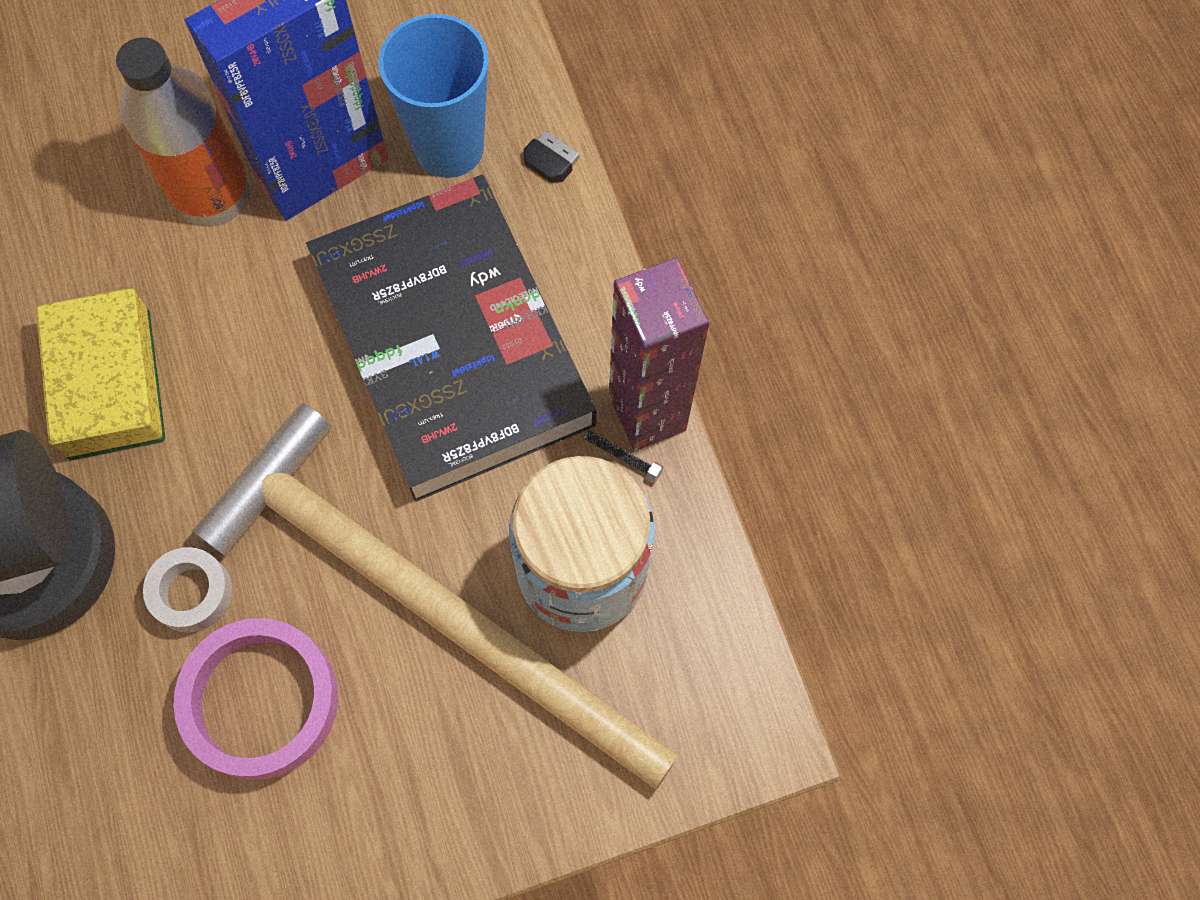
[request] Check whether the distance from the camera to the book at (451,336) is below 44 cm. (yes/no)
[reply] no
[request] depth of the spot at (128,357)
Give it in cm.
[reply] 88.0
[request] How far apart are the book at (451,336) and the cup at (438,75) in real space, point to point? Give it in cm.
[reply] 19.4
[request] Let me know the depth of the box at (292,94). Give it in cm.
[reply] 84.0
[request] Looking at this photo, what's the depth of the bolt at (626,456)? Give it in cm.
[reply] 88.9
[request] What's the camera depth reading for the cup at (438,75)? Give it in cm.
[reply] 93.6
